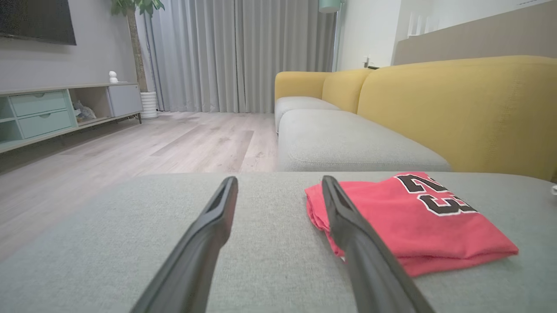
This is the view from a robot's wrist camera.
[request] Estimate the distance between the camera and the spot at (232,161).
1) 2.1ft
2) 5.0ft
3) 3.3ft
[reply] 2
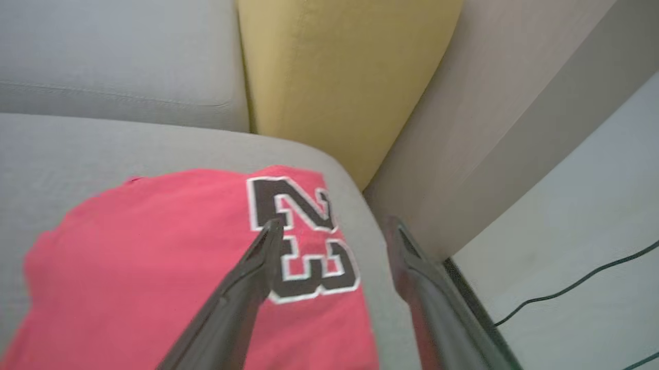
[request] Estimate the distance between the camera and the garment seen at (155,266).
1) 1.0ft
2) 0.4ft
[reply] 2
